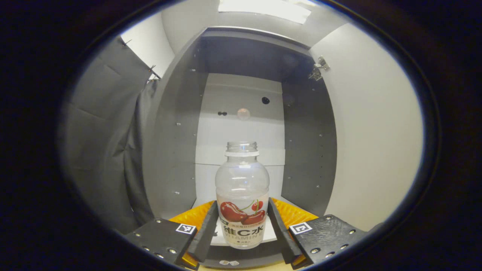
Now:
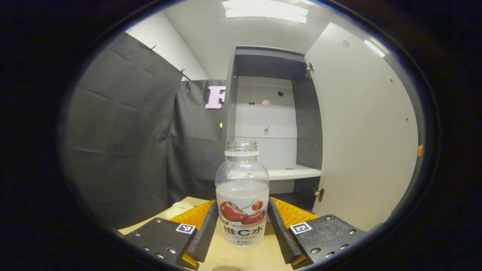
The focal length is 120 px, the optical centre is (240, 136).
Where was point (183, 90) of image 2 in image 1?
[148, 90]
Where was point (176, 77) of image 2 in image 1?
[142, 75]
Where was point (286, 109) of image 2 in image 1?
[272, 123]
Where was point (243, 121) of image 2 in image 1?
[207, 141]
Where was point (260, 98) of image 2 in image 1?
[235, 105]
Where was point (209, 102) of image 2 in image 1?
hidden
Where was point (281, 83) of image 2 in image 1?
[268, 85]
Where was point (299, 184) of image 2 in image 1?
hidden
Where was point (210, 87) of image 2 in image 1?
hidden
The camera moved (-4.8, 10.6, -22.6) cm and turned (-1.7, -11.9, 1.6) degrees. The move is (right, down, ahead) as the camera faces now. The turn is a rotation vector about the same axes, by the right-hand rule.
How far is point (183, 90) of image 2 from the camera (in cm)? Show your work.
Match in image 1: (148, 90)
Lens distortion: too large to triangulate
Estimated depth ~ 124.8 cm
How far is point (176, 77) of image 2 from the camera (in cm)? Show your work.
Match in image 1: (142, 75)
Lens distortion: too large to triangulate
Estimated depth ~ 120.0 cm
